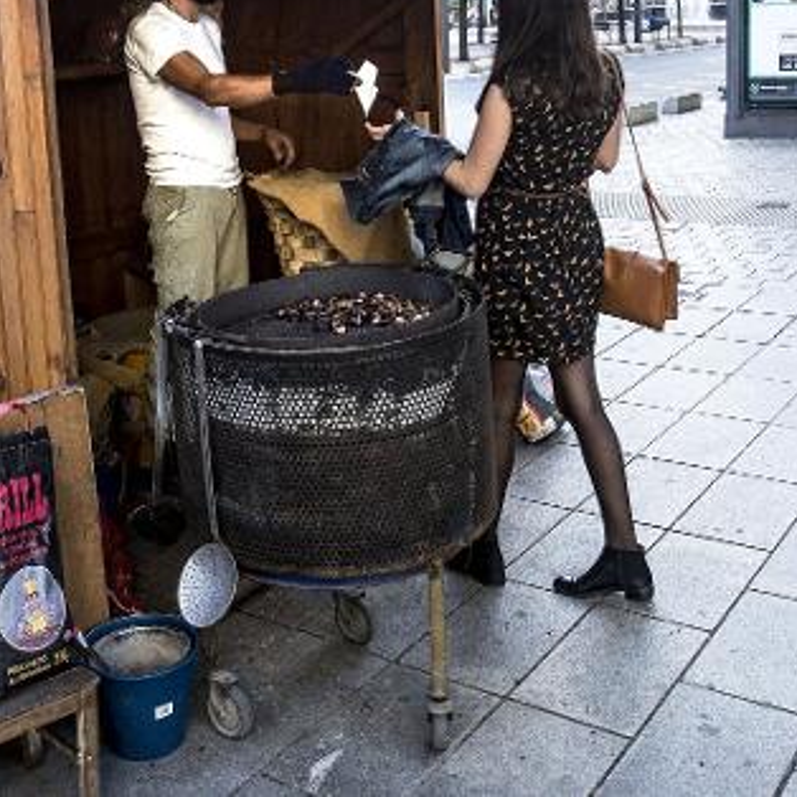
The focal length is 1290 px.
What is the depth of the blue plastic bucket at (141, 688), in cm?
320.9
